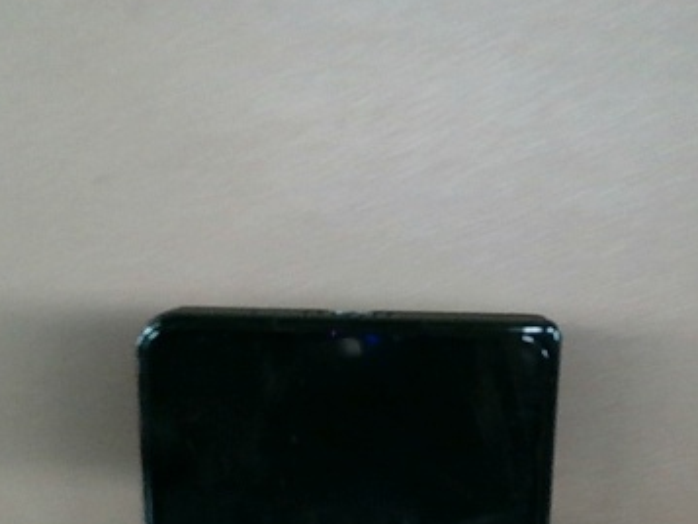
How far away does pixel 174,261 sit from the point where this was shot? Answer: Approx. 14.5 centimeters
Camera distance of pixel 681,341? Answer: Approx. 14.0 centimeters
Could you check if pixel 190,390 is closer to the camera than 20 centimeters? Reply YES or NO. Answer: YES
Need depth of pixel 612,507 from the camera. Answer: Approx. 14.1 centimeters
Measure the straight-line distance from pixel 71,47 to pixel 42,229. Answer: Approx. 3.3 centimeters
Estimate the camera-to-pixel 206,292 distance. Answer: Approx. 14.4 centimeters
